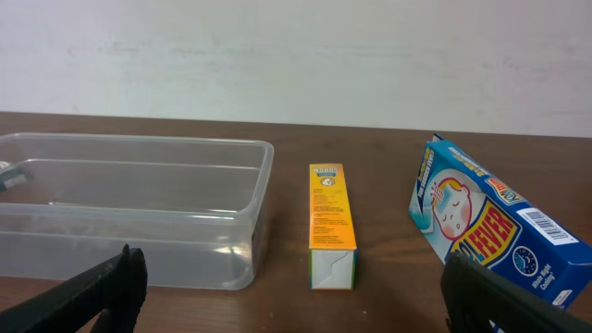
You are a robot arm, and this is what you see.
1. Estimate the distance between the camera and the spot at (240, 28). Use centimeters.
52.8 cm
2. Estimate the distance between the camera and the spot at (354, 249). Use centimeters.
25.3 cm
3. Estimate the distance between the camera and the spot at (137, 239). Use centimeters.
24.2 cm
